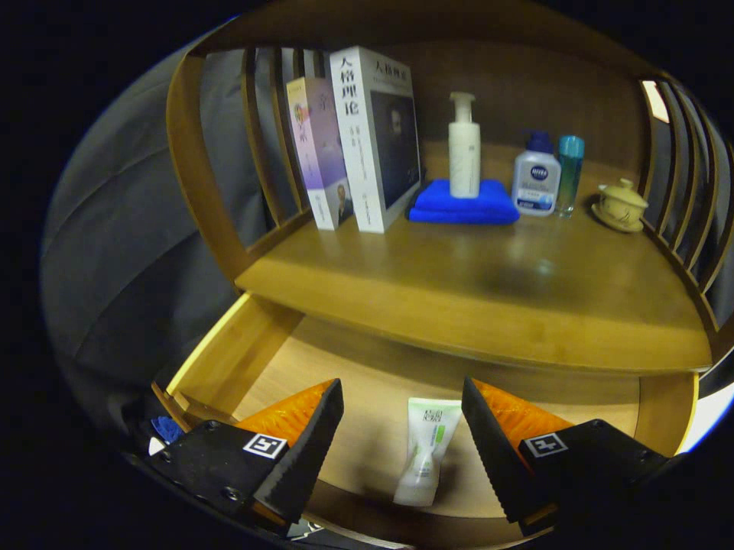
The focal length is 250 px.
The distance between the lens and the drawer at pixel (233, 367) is 23.4 cm.
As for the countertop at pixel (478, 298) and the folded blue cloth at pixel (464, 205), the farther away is the folded blue cloth.
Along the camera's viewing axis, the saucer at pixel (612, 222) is 21.5 cm out.
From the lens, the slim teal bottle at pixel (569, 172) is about 22.0 cm away.
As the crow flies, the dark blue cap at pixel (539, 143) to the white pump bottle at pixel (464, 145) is 10.1 cm.
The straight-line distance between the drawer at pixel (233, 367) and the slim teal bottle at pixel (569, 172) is 49.4 cm.
